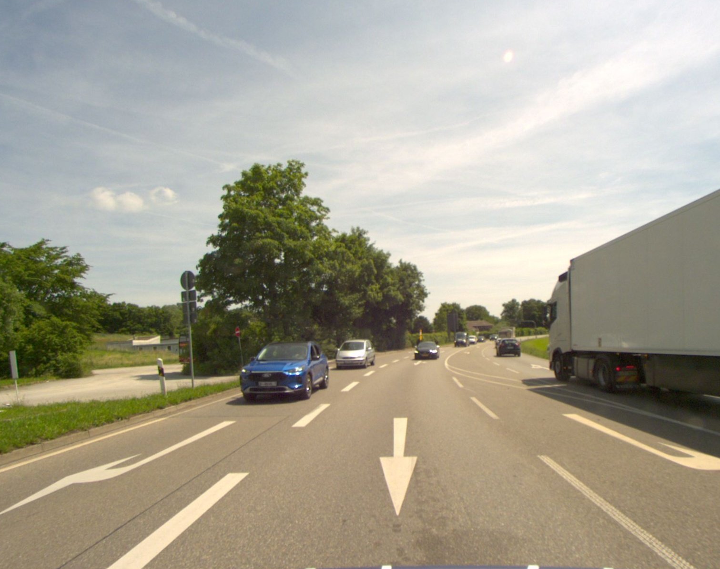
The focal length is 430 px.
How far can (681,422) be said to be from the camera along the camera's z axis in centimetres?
734

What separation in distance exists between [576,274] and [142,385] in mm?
20413

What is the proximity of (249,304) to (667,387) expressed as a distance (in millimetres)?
29014

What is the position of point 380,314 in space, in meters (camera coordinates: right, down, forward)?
(2.53, 3.69, 51.53)

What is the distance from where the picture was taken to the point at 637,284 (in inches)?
380

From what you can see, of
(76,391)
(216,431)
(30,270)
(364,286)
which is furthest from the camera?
(364,286)

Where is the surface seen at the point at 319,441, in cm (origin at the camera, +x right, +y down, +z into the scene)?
(-69, 269, 720)

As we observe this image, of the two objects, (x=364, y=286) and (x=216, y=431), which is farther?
(x=364, y=286)

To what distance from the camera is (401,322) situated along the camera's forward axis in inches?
2495

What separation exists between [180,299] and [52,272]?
2427cm

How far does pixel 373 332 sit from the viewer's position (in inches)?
2069

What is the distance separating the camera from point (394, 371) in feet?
74.6

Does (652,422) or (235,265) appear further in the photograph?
(235,265)

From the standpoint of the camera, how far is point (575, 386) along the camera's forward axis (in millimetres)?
13199

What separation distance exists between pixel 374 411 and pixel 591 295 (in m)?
7.03

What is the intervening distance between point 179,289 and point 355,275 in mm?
23942

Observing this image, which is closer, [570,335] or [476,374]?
[570,335]

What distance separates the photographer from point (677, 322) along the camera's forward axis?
8.11 m

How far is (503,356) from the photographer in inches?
1319

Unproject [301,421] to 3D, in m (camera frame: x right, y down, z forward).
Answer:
(-1.26, 2.98, 9.17)

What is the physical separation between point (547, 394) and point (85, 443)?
10810 millimetres

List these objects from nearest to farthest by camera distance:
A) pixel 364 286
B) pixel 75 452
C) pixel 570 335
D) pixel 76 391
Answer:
pixel 75 452 < pixel 570 335 < pixel 76 391 < pixel 364 286

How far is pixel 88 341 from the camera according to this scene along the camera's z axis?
35.5 m
